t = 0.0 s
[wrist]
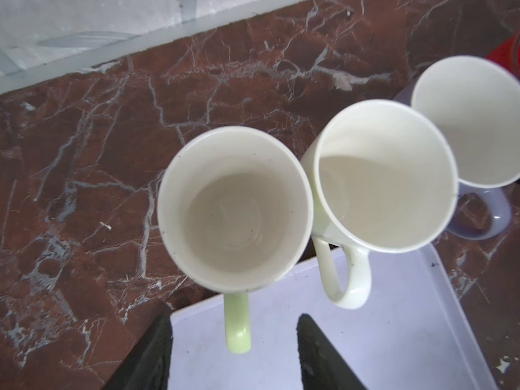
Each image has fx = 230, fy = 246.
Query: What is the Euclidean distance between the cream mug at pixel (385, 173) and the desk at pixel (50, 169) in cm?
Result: 29.5
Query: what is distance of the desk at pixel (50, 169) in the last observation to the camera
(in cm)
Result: 20.8
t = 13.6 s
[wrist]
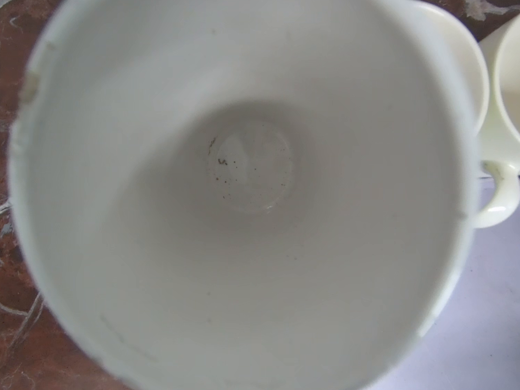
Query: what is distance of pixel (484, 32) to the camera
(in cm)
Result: 24.2
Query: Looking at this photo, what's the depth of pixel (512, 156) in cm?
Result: 13.7
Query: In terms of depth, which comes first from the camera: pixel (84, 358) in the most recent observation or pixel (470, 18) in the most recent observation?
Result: pixel (84, 358) in the most recent observation
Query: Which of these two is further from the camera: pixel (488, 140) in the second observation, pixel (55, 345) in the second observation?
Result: pixel (55, 345) in the second observation
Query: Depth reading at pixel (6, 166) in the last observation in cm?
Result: 20.2
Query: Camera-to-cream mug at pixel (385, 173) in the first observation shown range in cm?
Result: 18.0
